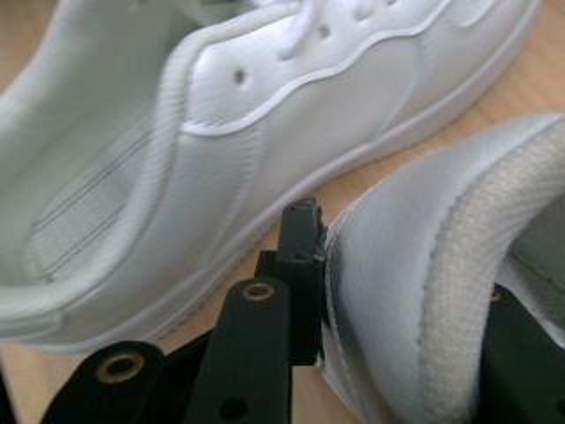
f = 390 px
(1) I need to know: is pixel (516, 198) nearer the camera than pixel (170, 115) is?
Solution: Yes
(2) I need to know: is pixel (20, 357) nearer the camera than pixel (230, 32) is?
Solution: No
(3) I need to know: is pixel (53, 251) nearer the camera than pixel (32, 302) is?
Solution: No
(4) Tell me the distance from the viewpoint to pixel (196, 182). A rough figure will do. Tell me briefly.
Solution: Roughly 4 inches from the viewpoint.
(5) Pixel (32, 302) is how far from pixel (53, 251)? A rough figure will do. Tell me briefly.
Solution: Estimated: 3 inches.
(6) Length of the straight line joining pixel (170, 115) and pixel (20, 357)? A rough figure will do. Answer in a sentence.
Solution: It's about 6 inches.
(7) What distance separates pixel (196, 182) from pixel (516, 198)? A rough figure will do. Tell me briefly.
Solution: approx 3 inches
